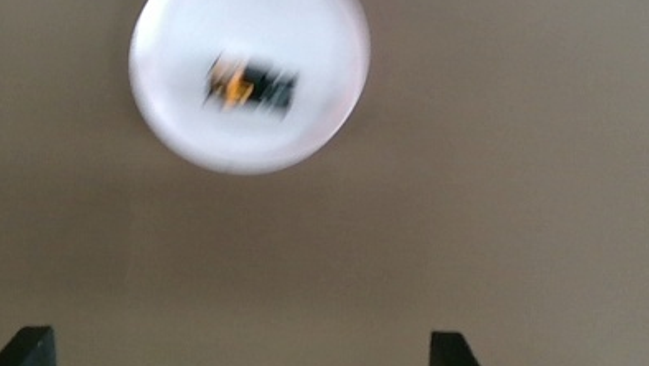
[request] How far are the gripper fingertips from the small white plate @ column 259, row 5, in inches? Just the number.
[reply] 14.8
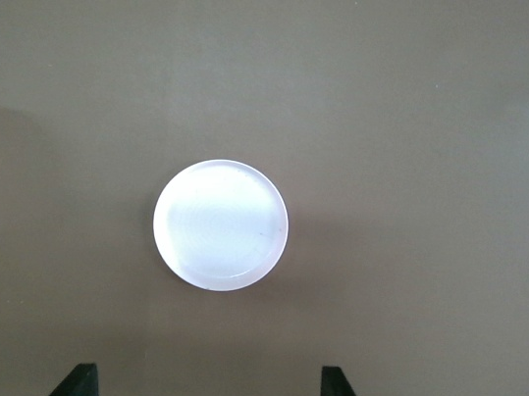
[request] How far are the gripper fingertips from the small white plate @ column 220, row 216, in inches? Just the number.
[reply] 15.1
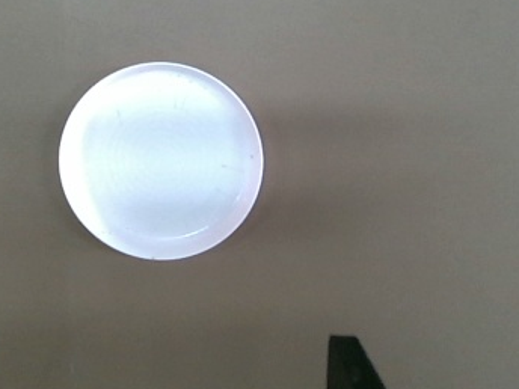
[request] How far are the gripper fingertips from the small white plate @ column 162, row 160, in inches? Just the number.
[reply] 15.2
